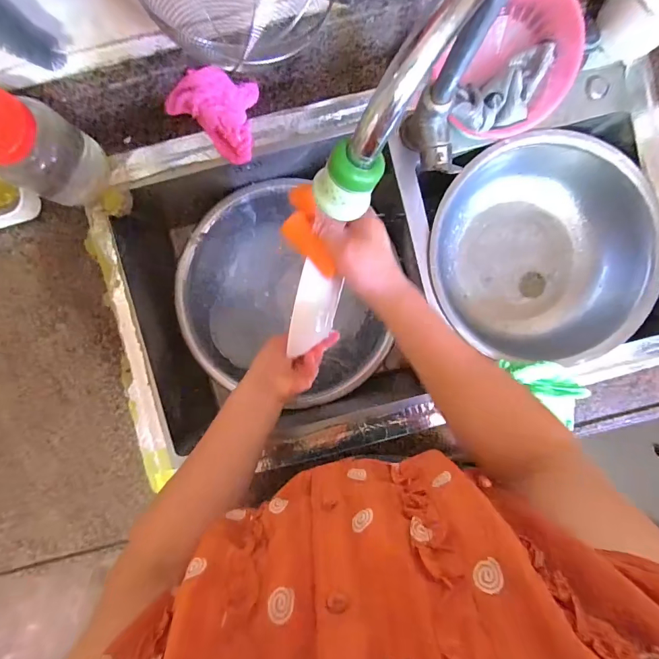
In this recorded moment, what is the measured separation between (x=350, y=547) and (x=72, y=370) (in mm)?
512

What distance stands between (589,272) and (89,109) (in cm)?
77.6

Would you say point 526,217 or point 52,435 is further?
point 526,217

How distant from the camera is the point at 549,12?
46.6 cm

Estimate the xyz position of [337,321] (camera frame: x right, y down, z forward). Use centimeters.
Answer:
(1.4, -1.4, 65.9)

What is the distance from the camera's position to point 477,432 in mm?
359

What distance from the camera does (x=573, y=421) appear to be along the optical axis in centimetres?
55.6

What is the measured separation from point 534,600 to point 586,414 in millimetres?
469

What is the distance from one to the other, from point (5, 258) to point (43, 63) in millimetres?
305

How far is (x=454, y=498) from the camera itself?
26.6cm

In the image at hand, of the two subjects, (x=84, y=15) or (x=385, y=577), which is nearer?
(x=385, y=577)

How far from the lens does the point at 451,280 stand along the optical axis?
64.6 centimetres

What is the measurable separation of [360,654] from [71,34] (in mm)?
584

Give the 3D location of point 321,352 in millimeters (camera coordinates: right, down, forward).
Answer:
(-11, 29, 482)

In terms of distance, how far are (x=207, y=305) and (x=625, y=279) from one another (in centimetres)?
67.9

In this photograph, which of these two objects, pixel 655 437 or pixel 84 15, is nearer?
pixel 84 15

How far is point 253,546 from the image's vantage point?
0.849 ft

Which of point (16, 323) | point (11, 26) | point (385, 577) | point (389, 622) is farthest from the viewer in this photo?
point (16, 323)

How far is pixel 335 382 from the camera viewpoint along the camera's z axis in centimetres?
66.1

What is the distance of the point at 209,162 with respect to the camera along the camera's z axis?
1.814 feet

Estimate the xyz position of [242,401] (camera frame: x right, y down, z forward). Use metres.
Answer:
(-0.104, 0.087, 0.454)

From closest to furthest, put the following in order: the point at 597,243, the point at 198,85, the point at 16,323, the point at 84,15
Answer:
1. the point at 84,15
2. the point at 198,85
3. the point at 16,323
4. the point at 597,243

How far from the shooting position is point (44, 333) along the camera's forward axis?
0.557 m
